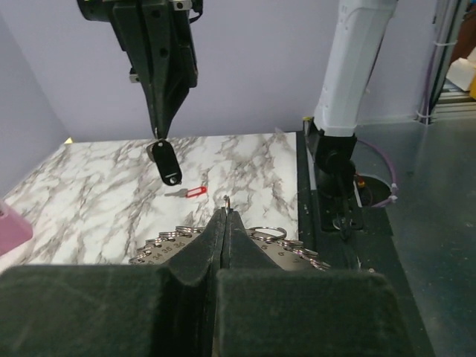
Since the small black-tagged key won't move, the pink block near column 15, row 230 must go to the right in the image to meet it.
the small black-tagged key is the destination; in depth from the camera, the pink block near column 15, row 230 goes closer
Vertical direction of the pink block near column 15, row 230 from the small black-tagged key in the frame: down
